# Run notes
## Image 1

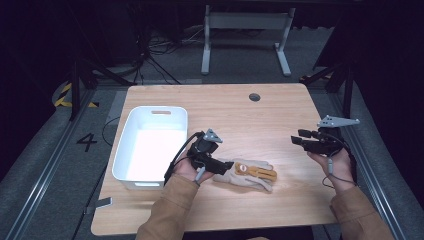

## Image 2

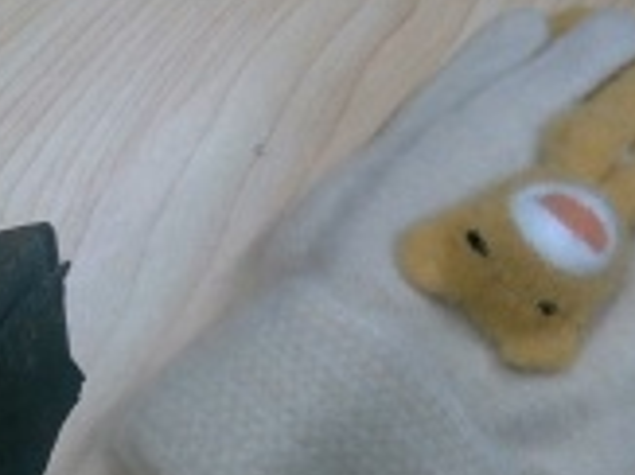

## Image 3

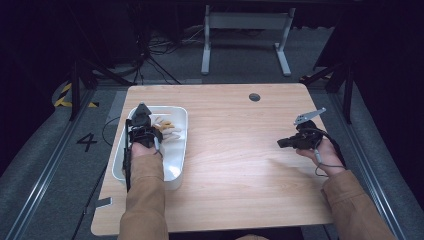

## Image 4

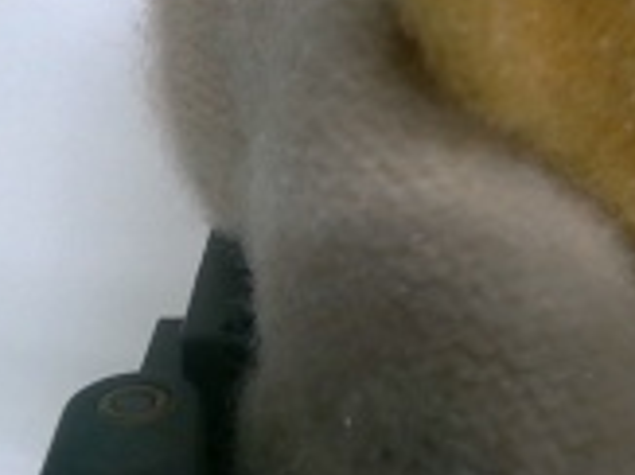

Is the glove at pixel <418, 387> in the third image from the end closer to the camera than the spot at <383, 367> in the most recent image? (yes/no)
No.
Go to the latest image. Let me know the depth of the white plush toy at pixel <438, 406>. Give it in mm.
58
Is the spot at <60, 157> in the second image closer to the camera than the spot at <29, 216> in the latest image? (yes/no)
No.
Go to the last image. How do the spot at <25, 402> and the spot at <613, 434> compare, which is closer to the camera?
spot at <613, 434>
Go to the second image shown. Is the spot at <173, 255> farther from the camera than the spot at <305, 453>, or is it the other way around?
spot at <173, 255>
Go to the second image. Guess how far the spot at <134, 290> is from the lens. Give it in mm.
207
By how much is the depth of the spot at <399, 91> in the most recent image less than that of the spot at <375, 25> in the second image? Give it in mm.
197
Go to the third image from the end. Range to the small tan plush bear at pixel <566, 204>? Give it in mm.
163
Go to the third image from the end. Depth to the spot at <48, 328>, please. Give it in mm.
94
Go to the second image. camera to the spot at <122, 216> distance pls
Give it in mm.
216
